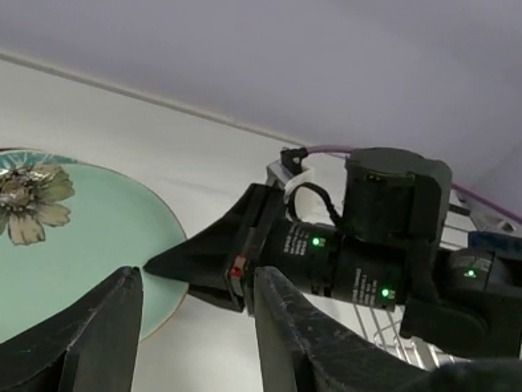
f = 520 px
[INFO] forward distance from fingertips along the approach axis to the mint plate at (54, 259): 17.5 cm
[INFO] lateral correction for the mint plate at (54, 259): left by 13.3 cm
